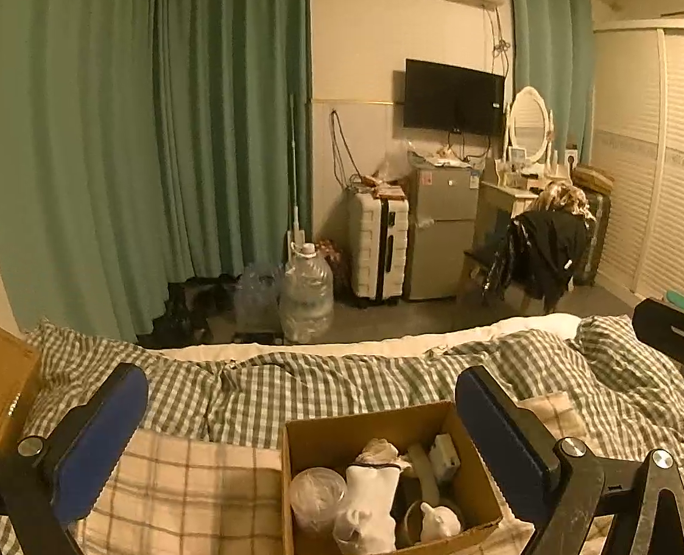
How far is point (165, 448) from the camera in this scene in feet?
1.37

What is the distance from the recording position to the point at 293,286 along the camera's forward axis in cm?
171.5

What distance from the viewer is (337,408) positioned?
21.38 inches

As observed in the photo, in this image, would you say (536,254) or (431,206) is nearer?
(536,254)

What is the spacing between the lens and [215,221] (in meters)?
2.11

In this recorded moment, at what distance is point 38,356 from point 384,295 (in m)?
1.78

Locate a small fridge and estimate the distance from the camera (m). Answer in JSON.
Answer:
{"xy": [440, 234], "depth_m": 2.054}

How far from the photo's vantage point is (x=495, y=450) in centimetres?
8.2

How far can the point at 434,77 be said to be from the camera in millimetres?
1977

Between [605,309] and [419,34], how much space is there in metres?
2.17

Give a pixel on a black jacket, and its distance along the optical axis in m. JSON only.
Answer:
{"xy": [544, 252], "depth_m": 1.362}

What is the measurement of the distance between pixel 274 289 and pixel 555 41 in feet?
8.46

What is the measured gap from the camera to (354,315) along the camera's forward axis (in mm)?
2038

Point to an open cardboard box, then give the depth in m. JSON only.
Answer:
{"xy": [481, 490], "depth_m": 0.339}

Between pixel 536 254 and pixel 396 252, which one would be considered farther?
pixel 396 252

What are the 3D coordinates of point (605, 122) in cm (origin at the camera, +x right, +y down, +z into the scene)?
(210.5, -116.4, 221.0)

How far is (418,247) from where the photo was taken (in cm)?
206.3

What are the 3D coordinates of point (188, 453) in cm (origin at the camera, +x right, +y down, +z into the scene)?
(-19.7, 23.6, 42.8)

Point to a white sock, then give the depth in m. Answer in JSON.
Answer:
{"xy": [373, 487], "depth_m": 0.354}

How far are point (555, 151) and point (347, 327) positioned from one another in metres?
1.94

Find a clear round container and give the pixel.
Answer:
[315, 490]

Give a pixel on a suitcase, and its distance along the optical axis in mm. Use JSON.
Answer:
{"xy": [379, 246], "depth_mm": 1944}

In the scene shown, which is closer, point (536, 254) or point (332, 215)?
point (536, 254)
